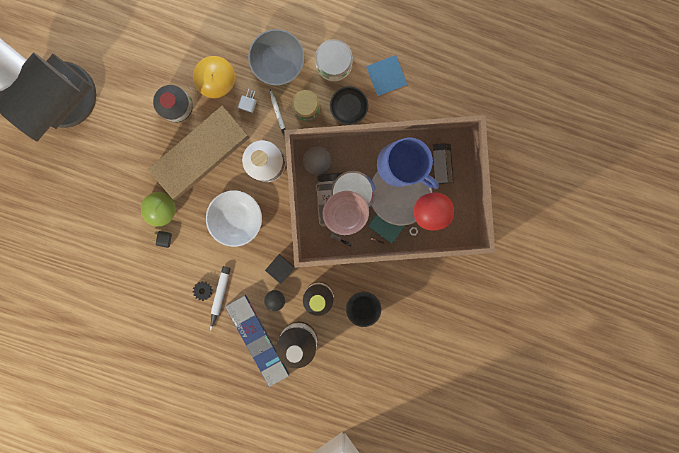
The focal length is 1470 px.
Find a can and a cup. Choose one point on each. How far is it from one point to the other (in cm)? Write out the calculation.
Can: at (334, 60), depth ~ 287.2 cm
Cup: at (363, 309), depth ~ 298.3 cm
Gap across the image ~ 49.8 cm
Depth gap = 298.3 - 287.2 = 11.1 cm
Total distance = sqrt(gap across the image**2 + depth gap**2) = sqrt(49.8**2 + 11.1**2) = 51.0 cm
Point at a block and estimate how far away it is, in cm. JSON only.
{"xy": [280, 269], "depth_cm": 294.3}
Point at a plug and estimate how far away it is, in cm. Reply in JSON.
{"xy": [163, 239], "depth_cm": 295.7}
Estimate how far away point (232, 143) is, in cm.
290.1
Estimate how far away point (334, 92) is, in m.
2.982
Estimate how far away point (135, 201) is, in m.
2.984
